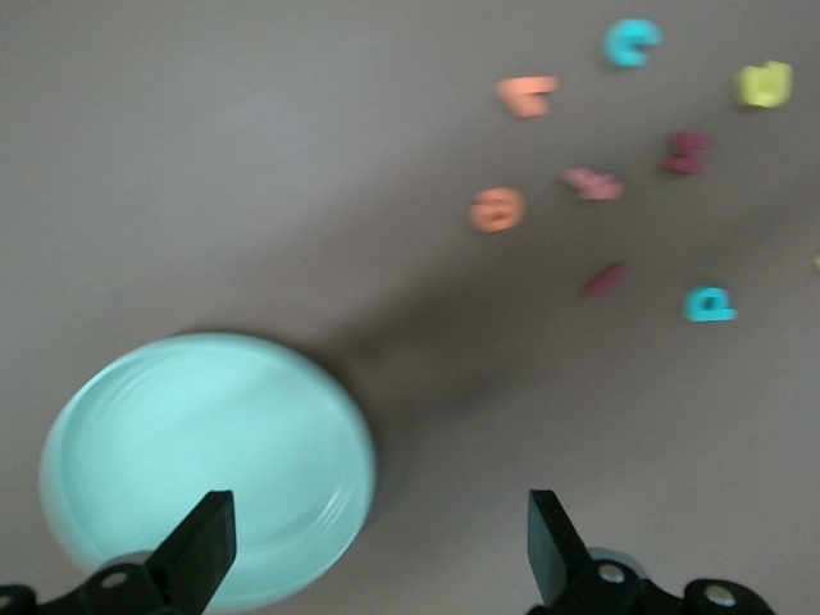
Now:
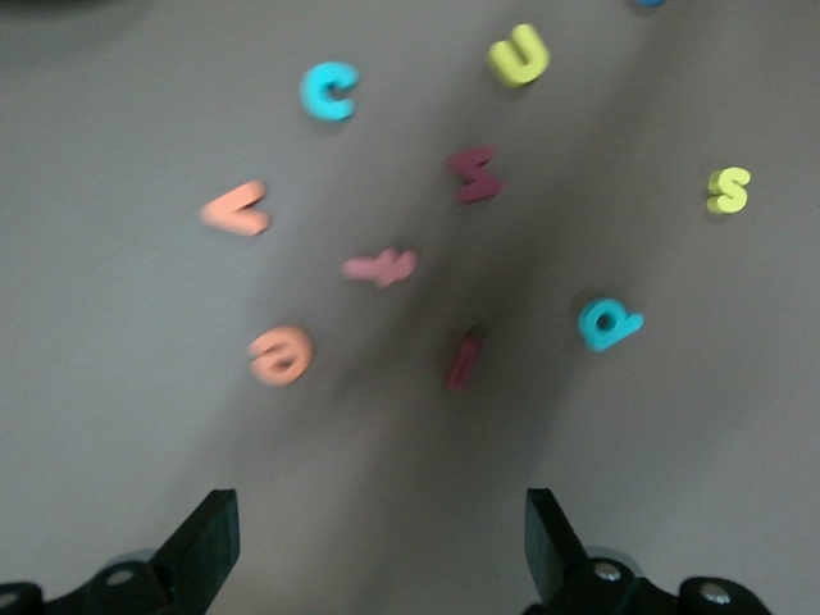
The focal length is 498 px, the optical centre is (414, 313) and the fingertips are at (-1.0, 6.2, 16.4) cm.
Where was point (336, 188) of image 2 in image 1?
[594, 113]
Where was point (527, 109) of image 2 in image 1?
[747, 126]
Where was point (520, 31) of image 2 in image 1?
[778, 67]
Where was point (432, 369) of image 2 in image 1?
[580, 275]
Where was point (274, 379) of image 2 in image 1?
[480, 225]
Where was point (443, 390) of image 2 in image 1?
[579, 293]
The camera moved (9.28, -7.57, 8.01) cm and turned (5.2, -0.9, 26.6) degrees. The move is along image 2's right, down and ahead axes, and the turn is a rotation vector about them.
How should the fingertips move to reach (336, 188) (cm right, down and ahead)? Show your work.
In image 1: (594, 113)
Lens distortion: small
With the camera's turn undone = (594, 113) rotated by (-5.2, 0.9, -26.6) degrees = (501, 103)
Disparity in x = 501 - 336 = 165 px
Pixels from centre = 501 - 414 = 87 px
Depth = (focal length · move right - pixels from centre · move ahead) / disparity = (498 · 9.28 - 87 · 8.01) / 165 = (4621.44 - 696.87) / 165 = 3924.57 / 165 = 23.8 cm
Right of the camera = (x - centre x) · depth / focal length = (336 - 414) · 23.8 / 498 = -3.7 cm
Down from the camera = (y - centre y) · depth / focal length = (188 - 313) · 23.8 / 498 = -6.0 cm
Offset = (right, down, depth) - fingertips = (-3.7, -6.0, 23.8) - (-1.0, 6.2, 16.4) = (-2.7, -12.2, 7.4) cm
Would closing now pinch that exact spot? no
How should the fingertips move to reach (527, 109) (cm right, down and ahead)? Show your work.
In image 1: (747, 126)
Lens distortion: small
With the camera's turn undone = (747, 126) rotated by (-5.2, 0.9, -26.6) degrees = (639, 48)
Disparity in x = 639 - 527 = 112 px
Pixels from centre = 639 - 414 = 225 px
Depth = (focal length · move right - pixels from centre · move ahead) / disparity = (498 · 9.28 - 225 · 8.01) / 112 = (4621.44 - 1802.25) / 112 = 2819.19 / 112 = 25.2 cm
Right of the camera = (x - centre x) · depth / focal length = (527 - 414) · 25.2 / 498 = 5.7 cm
Down from the camera = (y - centre y) · depth / focal length = (109 - 313) · 25.2 / 498 = -10.3 cm
Offset = (right, down, depth) - fingertips = (5.7, -10.3, 25.2) - (-1.0, 6.2, 16.4) = (6.7, -16.5, 8.8) cm
Would closing now pinch that exact spot? no
